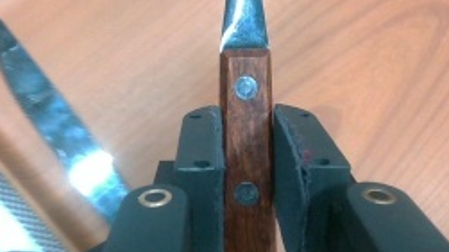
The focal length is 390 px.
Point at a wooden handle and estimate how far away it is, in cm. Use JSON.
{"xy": [245, 218], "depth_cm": 10.2}
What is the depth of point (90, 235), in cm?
17.2
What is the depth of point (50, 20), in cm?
19.9
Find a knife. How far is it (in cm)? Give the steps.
Pixel: (52, 131)
Endpoints: (40, 131), (69, 107)
Span in pixels = sqrt((69 - 40)^2 + (131 - 107)^2) = 38 px
Actual span ≈ 1.8 cm
Depth = focal length * actual span / span in pixels = 390 * 1.8 / 38 = 18.5 cm
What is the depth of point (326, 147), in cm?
9.3
